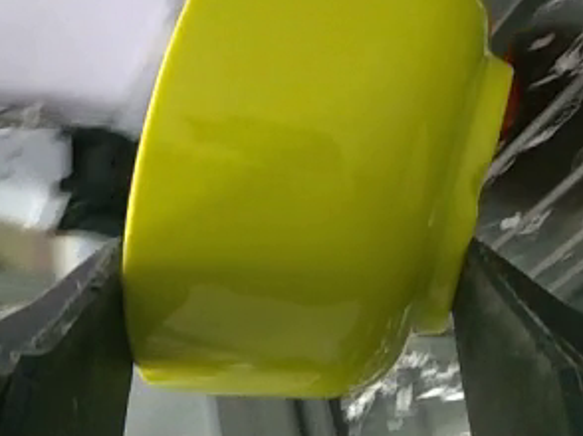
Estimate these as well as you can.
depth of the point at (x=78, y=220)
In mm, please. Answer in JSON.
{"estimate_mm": 590}

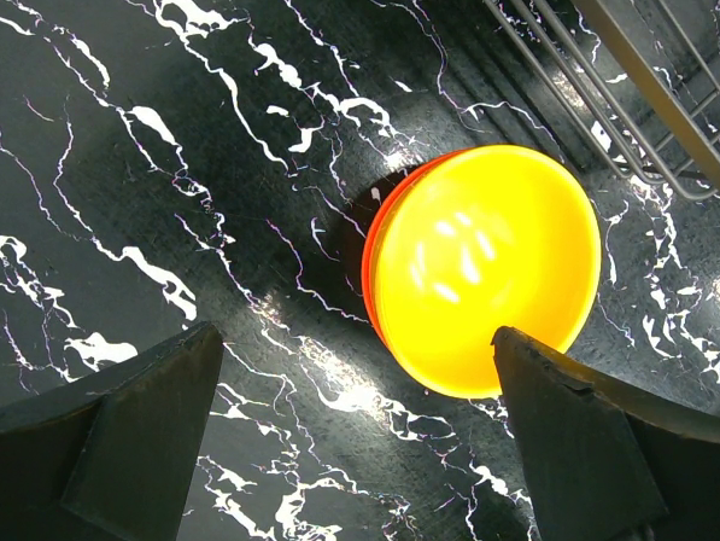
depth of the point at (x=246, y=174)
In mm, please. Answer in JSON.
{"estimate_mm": 254}

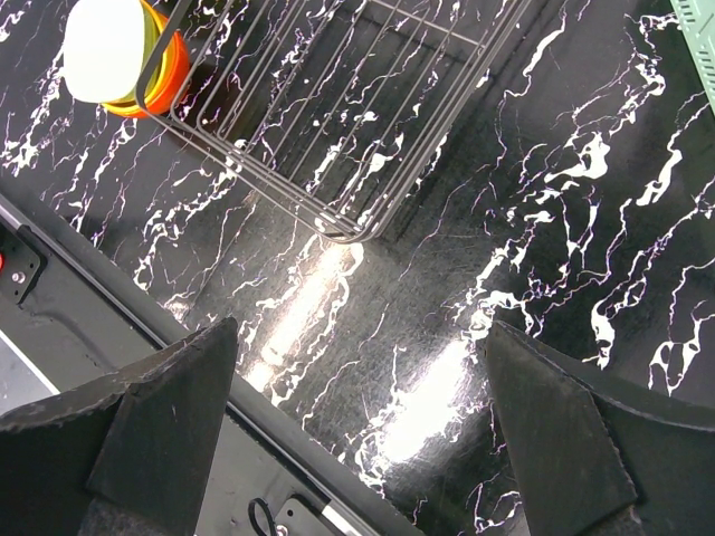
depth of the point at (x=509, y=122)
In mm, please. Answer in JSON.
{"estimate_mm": 389}

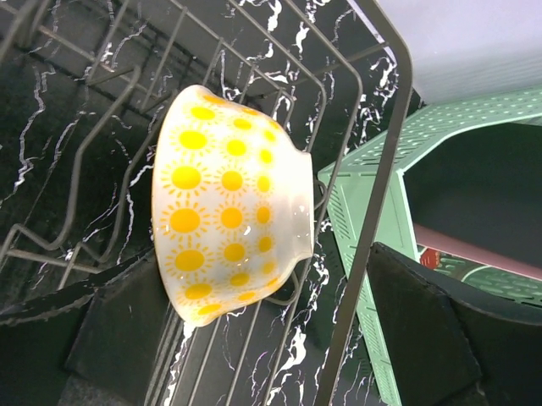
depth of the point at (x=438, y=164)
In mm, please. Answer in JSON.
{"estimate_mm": 370}

